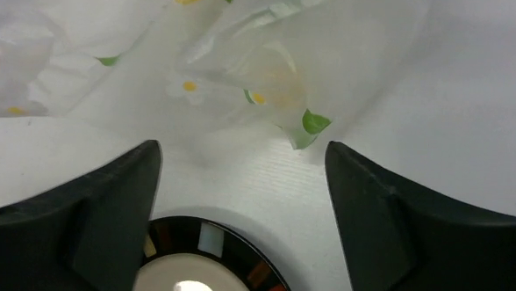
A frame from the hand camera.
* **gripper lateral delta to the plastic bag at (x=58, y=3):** Left: 24.8cm.
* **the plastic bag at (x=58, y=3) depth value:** 46.0cm.
